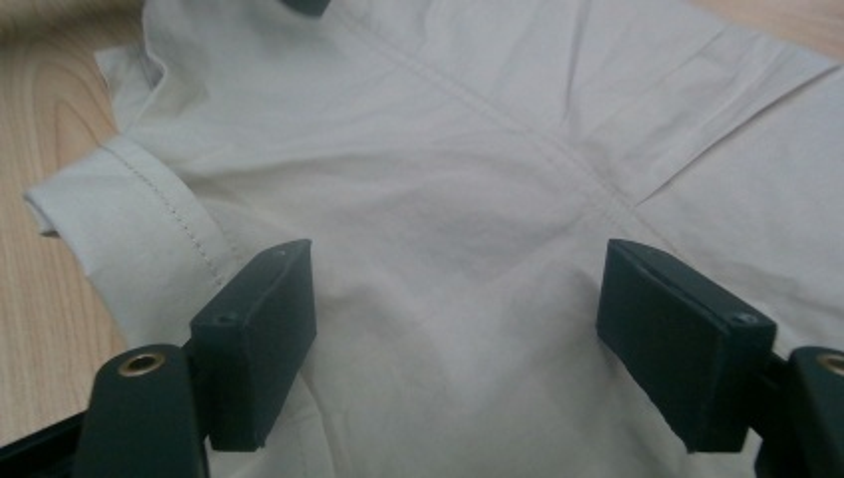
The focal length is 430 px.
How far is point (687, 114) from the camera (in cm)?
14.4
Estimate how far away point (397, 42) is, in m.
0.178
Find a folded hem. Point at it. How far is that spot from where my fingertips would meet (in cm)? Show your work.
Where the fingertips would meet: pixel (455, 263), depth ~ 11.2 cm
Folded hem: pixel (110, 210), depth ~ 8.2 cm
Forward = object depth - fingertip depth = 8.2 - 11.2 = -3.0 cm
Right of the fingertips ~ -6.8 cm
Down from the fingertips ~ -1.2 cm
Distance = sqrt(forward**2 + right**2 + down**2) = sqrt((-3.0)**2 + (-6.8)**2 + (-1.2)**2) = 7.5 cm
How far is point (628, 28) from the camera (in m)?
0.170
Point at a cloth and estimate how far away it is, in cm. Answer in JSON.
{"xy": [448, 170], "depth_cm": 13.5}
